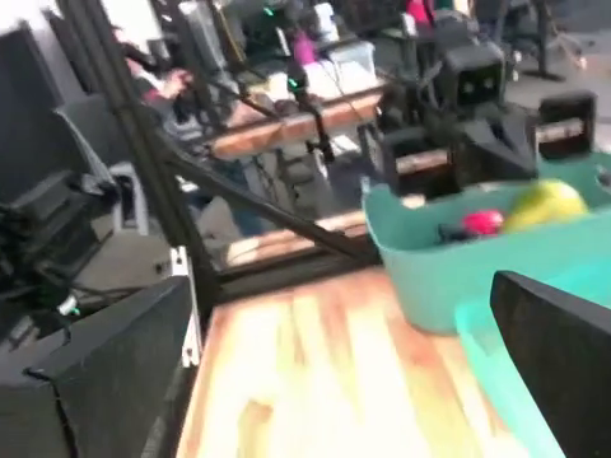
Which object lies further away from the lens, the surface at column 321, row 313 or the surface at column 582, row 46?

the surface at column 582, row 46

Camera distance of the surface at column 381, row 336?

464 mm

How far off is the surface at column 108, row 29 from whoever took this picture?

451 mm

